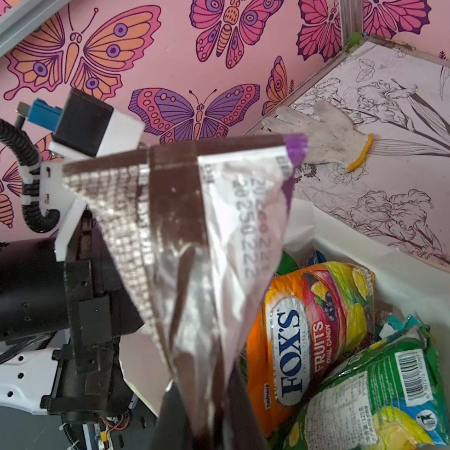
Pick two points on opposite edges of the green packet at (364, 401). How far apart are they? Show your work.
Actual size ≈ 13.7 cm
Edge pixels: (278, 430), (442, 377)
Size in pixels = sqrt((442 - 278)^2 + (430 - 377)^2) = 172 px
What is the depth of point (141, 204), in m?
0.070
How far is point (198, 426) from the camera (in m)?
0.066
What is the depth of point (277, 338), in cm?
25.9
